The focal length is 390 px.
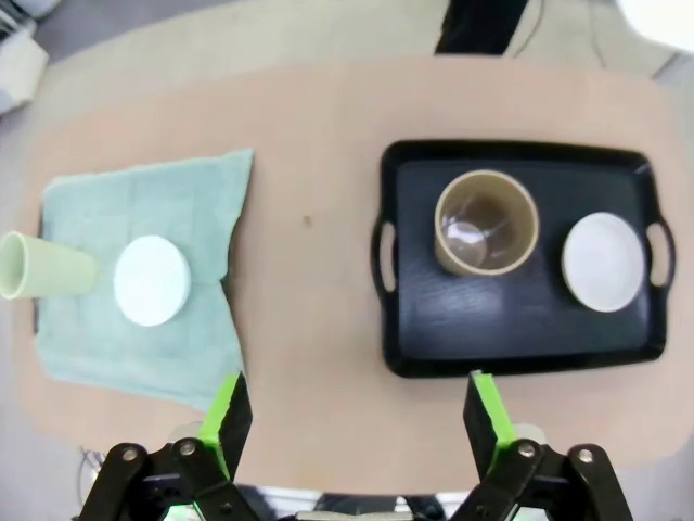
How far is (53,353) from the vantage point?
0.51 meters

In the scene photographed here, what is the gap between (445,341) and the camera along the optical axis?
0.47 m

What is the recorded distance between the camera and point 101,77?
62.27 inches

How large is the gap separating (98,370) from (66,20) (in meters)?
2.43

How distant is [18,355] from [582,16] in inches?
93.09

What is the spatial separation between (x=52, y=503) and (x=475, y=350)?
2001 mm

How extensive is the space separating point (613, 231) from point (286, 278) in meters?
0.41

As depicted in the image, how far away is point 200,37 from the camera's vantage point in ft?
5.00

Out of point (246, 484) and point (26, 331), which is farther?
point (26, 331)

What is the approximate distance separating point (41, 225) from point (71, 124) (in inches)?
7.84

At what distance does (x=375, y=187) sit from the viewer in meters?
0.49

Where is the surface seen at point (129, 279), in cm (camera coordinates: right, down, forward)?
(-29.4, 1.3, 46.4)

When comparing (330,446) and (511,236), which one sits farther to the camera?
(330,446)

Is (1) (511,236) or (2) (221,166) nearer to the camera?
(1) (511,236)

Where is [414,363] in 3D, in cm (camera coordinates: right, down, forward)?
(7.5, 11.3, 46.3)

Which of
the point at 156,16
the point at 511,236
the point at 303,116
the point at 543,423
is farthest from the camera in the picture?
the point at 156,16

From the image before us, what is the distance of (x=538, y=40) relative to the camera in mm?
1385

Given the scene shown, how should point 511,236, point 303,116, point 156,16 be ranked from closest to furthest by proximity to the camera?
point 511,236 → point 303,116 → point 156,16

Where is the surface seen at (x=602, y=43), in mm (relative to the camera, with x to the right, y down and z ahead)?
(1163, -1047, 1353)

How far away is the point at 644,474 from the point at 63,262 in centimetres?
202.4

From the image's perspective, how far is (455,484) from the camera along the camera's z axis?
1.478 ft

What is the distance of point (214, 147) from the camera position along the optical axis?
52.7cm

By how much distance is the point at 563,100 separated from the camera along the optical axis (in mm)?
476
